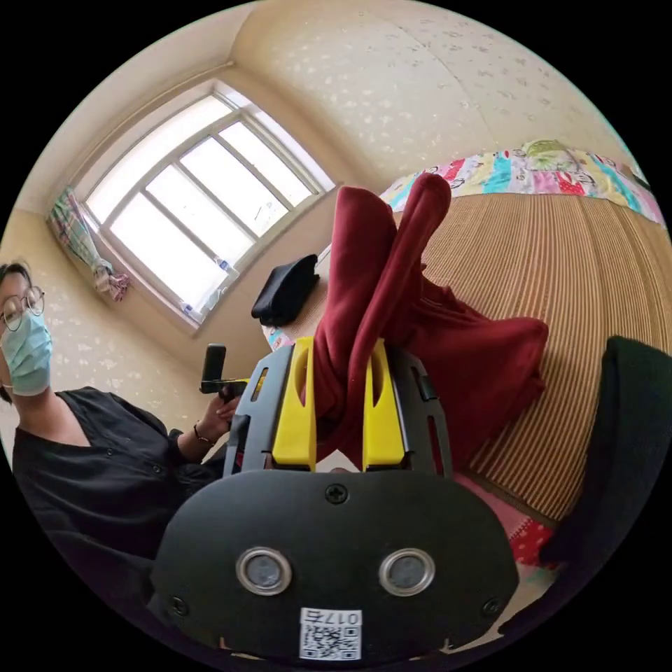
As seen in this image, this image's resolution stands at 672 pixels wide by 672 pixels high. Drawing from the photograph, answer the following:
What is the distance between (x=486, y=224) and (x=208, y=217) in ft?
6.58

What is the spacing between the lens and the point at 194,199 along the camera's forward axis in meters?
1.23

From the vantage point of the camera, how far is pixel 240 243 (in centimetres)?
154.6

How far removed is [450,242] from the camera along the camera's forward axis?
1.686 ft

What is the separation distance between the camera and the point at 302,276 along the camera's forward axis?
3.093ft

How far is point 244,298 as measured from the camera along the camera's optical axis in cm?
160.6

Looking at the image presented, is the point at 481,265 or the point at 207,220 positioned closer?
the point at 481,265

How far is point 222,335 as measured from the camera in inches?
64.15

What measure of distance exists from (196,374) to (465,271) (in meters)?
2.13

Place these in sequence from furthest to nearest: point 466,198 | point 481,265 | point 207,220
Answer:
point 207,220
point 466,198
point 481,265

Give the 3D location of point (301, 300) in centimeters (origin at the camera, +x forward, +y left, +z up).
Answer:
(95.0, 16.8, 20.3)

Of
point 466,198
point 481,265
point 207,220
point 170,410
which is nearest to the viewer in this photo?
point 481,265

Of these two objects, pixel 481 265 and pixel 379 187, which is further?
pixel 379 187

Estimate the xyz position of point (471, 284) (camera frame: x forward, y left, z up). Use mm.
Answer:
(385, -322, 135)

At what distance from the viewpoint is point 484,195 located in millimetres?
515

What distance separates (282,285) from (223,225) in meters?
1.22

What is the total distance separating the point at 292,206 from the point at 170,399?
198.6 centimetres

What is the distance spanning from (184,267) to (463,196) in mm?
2072

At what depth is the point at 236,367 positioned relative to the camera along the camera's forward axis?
177.2 centimetres

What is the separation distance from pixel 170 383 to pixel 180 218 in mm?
1450

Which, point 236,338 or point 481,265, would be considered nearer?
point 481,265

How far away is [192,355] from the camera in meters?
1.56

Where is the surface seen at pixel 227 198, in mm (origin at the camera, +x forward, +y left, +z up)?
(1343, 990, 1311)
